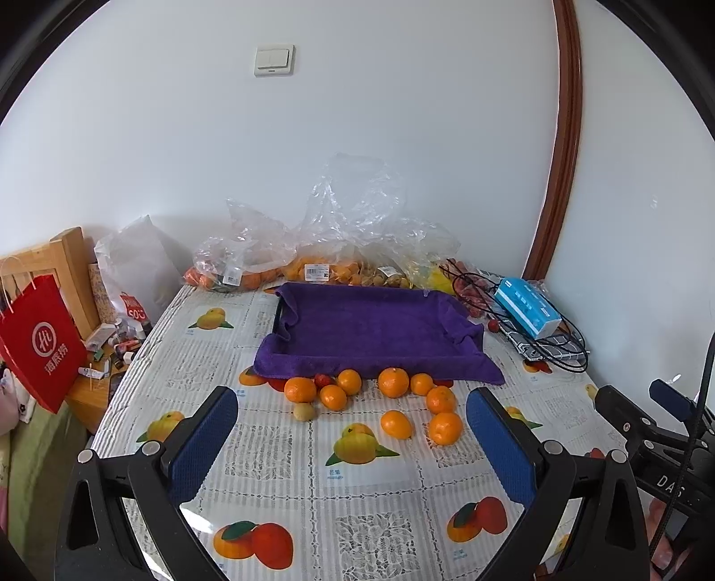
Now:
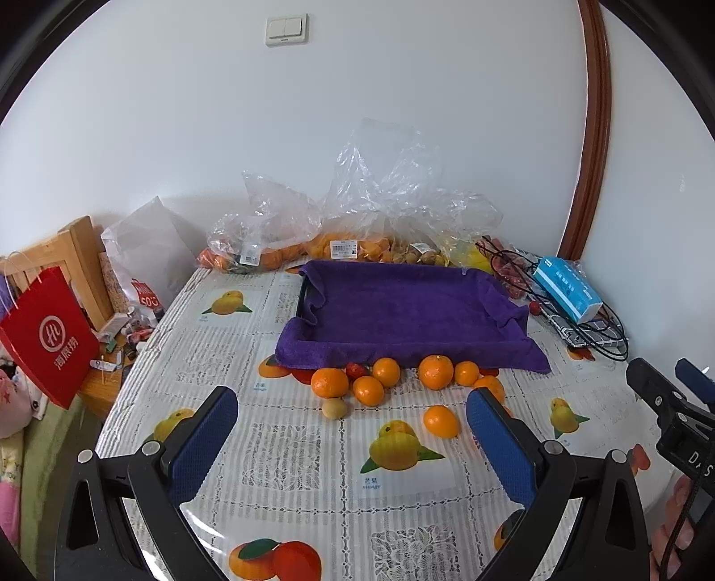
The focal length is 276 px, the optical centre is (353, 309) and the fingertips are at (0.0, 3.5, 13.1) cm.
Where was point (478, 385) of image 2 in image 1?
[432, 394]
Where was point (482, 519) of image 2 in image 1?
[434, 509]
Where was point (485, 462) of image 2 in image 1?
[437, 460]
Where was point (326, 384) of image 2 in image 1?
[297, 391]
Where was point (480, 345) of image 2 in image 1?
[435, 359]
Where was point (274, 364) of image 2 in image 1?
[252, 374]
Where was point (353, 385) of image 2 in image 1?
[320, 392]
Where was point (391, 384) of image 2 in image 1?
[353, 392]
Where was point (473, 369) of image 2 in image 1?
[428, 380]
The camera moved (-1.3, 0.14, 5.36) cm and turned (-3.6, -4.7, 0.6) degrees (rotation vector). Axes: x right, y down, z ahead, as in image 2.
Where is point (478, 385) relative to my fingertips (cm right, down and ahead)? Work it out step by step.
In image 1: (432, 394)
Lens distortion: too large to triangulate
Depth ≈ 29.6 cm
Right of the camera ≈ 15.0 cm
Down from the camera ≈ 9.1 cm
From the fingertips = (right, down, depth) − fingertips = (15.0, 9.1, 29.6) − (0.0, 3.5, 13.1) = (15.0, 5.6, 16.5) cm
Between the fingers? no
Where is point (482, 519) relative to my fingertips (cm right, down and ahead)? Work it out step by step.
In image 1: (434, 509)
Lens distortion: too large to triangulate
Depth ≈ 18.4 cm
Right of the camera ≈ 12.4 cm
Down from the camera ≈ 20.2 cm
From the fingertips = (right, down, depth) − fingertips = (12.4, 20.2, 18.4) − (0.0, 3.5, 13.1) = (12.4, 16.7, 5.3) cm
Between the fingers? no
